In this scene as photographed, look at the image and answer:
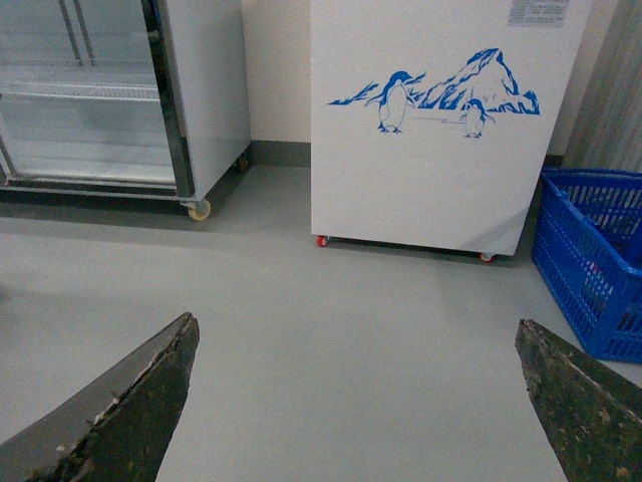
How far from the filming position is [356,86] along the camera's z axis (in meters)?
0.804

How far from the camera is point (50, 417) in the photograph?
0.065 meters

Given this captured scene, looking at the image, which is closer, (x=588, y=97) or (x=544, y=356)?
(x=544, y=356)

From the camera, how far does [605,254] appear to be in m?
0.708

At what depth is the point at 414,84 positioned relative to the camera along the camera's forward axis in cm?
78.6

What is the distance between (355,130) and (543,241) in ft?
1.624

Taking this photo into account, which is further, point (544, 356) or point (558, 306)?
point (558, 306)

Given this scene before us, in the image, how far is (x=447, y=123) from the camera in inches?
32.06

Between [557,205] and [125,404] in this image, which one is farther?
[557,205]

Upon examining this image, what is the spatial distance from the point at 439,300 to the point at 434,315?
0.173ft

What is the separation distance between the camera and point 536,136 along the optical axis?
2.632ft

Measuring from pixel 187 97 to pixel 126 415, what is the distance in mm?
962

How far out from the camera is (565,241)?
2.671 ft

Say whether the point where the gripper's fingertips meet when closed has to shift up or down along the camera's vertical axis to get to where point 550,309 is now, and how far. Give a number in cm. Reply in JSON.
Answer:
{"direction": "down", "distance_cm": 11.8}

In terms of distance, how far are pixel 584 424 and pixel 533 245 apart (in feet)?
3.449

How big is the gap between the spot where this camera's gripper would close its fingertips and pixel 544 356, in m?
0.043

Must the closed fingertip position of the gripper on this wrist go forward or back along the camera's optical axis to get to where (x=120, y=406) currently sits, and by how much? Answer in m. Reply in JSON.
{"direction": "back", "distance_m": 0.034}

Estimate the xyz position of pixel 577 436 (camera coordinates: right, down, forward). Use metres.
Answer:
(0.051, 0.038, 0.079)

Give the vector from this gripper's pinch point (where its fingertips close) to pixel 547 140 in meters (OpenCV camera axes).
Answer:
(0.449, -0.237, 0.701)

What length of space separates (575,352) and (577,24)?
2.739ft

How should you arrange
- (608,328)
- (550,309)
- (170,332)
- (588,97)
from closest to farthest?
(170,332), (608,328), (550,309), (588,97)

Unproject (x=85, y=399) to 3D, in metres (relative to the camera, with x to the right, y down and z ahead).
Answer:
(-0.041, 0.026, 0.069)

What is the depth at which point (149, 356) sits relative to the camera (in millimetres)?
79

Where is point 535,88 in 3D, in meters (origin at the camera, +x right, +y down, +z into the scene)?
(0.407, -0.300, 0.754)

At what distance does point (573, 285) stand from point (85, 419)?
0.910m

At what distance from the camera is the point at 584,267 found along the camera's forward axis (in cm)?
76.3

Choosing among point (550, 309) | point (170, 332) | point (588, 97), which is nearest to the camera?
point (170, 332)
